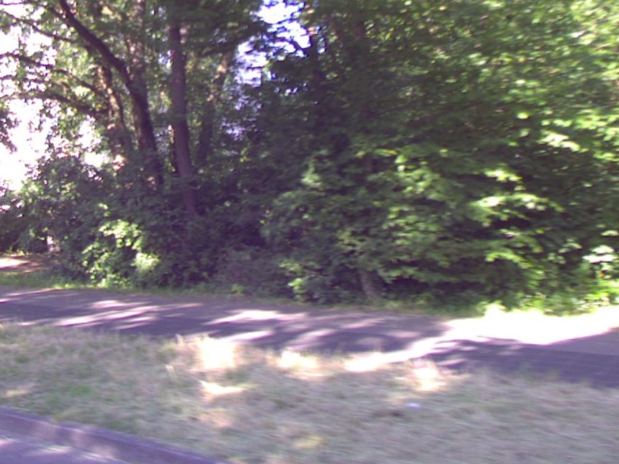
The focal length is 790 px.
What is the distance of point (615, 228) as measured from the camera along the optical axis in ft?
44.7

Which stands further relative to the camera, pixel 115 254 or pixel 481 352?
pixel 115 254

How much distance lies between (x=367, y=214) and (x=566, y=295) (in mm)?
3025

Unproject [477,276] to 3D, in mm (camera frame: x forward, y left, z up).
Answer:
(12405, -2332, -623)

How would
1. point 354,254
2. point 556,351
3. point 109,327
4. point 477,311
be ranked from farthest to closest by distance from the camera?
point 354,254, point 477,311, point 109,327, point 556,351

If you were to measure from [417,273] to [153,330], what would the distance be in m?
4.39

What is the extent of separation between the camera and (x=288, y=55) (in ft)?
37.5

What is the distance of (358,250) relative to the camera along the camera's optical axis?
1247 centimetres

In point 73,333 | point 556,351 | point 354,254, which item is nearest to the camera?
point 556,351

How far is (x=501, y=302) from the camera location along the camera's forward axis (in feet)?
41.2

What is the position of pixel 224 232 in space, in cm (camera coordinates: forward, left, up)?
(1599, 171, 0)

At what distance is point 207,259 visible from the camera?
15.4 metres

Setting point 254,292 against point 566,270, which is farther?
point 254,292

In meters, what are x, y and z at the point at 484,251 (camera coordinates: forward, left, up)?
(12.02, -2.36, -0.26)

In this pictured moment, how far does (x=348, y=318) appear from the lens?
10.6 m

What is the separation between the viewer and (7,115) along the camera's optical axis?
1151 inches

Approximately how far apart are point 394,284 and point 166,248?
496 centimetres

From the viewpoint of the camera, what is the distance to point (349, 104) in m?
12.2

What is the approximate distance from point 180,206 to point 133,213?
1.62 meters

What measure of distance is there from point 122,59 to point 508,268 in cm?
953

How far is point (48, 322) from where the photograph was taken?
9.67 meters

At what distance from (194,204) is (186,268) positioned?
160 cm

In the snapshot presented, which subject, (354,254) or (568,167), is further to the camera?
(568,167)
